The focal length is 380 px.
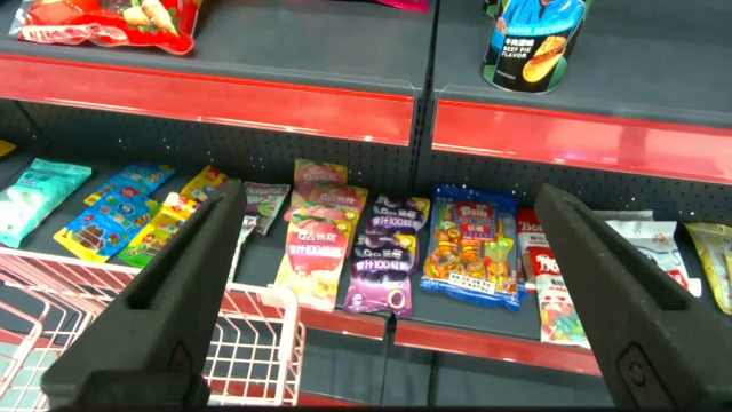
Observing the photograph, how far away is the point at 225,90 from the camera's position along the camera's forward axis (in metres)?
0.317

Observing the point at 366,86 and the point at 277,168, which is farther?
the point at 277,168

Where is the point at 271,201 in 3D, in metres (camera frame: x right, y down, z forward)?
(-0.187, -0.024, 0.751)

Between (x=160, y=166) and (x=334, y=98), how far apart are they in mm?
669

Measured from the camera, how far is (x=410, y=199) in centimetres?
74.3

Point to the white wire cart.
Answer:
(257, 343)

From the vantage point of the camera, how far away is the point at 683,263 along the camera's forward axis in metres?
0.689

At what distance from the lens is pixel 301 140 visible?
733mm

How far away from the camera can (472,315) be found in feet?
1.990

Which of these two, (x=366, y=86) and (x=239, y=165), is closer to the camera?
(x=366, y=86)

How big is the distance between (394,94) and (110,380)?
0.885 ft

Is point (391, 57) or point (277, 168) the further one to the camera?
point (277, 168)

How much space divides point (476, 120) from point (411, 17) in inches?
6.80

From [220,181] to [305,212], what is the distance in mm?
219

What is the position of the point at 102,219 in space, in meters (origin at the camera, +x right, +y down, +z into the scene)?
(-0.522, 0.010, 0.737)

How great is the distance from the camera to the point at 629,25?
37.7 cm

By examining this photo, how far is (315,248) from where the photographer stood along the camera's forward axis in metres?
0.654

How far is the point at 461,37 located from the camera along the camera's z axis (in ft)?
1.174
